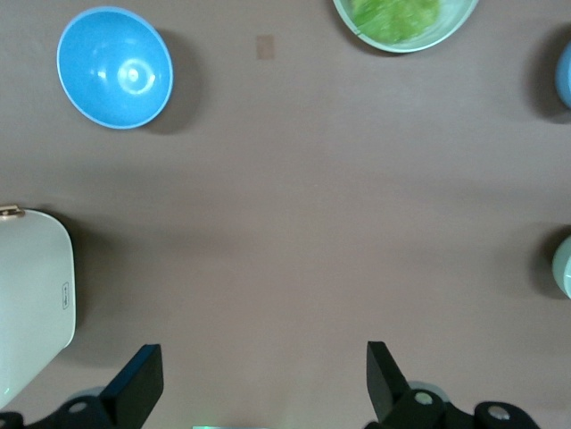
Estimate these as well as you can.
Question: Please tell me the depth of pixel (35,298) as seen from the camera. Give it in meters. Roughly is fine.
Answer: Roughly 0.43m.

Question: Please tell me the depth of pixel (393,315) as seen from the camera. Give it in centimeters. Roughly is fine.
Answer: Roughly 58cm from the viewpoint.

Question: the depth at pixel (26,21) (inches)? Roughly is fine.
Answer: Close to 17in.

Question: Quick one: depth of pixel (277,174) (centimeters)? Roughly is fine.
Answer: I'd say 51cm.

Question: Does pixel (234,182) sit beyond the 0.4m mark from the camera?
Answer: Yes.

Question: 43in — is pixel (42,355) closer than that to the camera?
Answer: Yes.

